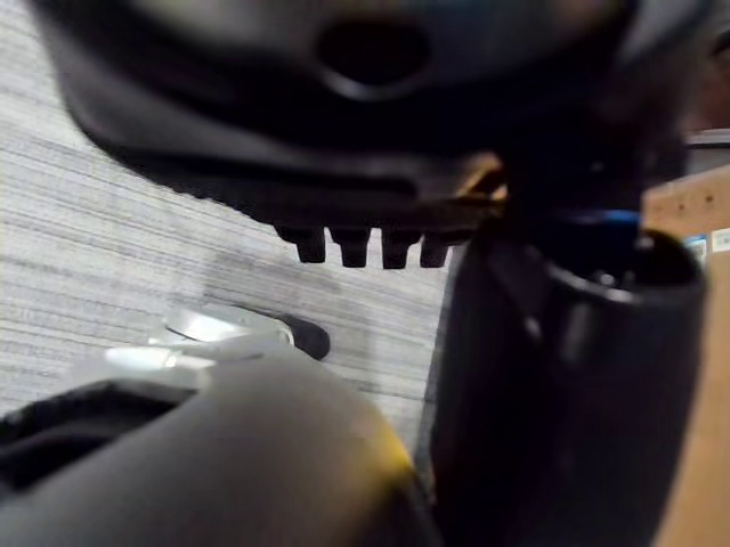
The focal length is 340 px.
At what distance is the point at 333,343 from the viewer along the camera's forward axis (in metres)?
0.642

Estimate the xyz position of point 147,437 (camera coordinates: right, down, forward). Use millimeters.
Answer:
(-69, 42, 102)

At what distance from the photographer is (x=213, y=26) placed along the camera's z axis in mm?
36

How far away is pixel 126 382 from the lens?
118 millimetres

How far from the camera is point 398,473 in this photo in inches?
3.46

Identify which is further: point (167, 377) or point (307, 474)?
point (167, 377)

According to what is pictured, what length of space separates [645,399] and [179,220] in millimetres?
631

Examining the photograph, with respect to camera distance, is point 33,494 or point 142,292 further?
point 142,292

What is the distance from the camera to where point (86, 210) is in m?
0.500

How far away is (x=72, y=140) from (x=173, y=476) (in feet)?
2.068

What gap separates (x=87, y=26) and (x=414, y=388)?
0.723m

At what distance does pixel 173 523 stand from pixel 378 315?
610 mm

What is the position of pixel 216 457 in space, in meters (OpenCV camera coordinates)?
(-0.050, 0.050, 0.104)

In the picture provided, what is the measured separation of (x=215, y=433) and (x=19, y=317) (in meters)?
0.560

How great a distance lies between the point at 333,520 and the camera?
6.5 cm

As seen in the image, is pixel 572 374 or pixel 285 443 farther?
pixel 285 443

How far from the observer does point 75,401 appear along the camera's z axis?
0.094m

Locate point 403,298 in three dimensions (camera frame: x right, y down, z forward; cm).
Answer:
(5.0, 0.8, 71.5)

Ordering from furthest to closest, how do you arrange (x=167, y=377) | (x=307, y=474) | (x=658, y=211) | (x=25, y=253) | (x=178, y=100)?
(x=658, y=211) > (x=25, y=253) > (x=167, y=377) > (x=307, y=474) > (x=178, y=100)

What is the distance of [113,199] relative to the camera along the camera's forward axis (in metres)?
0.514

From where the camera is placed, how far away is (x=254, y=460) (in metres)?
0.108

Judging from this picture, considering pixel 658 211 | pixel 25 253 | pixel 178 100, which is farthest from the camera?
pixel 658 211
